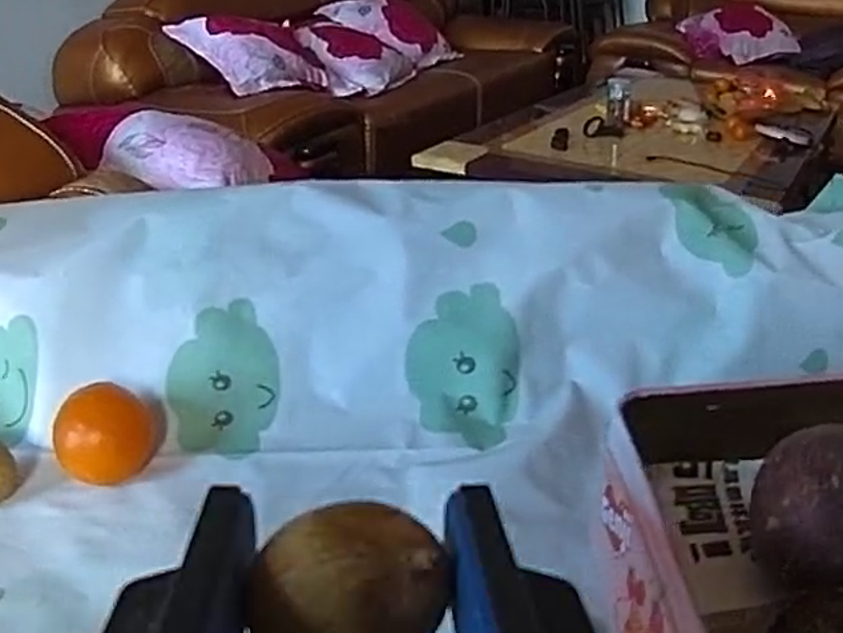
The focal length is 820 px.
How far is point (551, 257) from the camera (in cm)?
31.1
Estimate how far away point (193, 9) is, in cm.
259.3
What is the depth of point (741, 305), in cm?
29.8
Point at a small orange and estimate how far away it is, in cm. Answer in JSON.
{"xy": [105, 438], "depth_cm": 27.1}
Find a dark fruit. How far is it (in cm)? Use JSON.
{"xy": [830, 491], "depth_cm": 18.5}
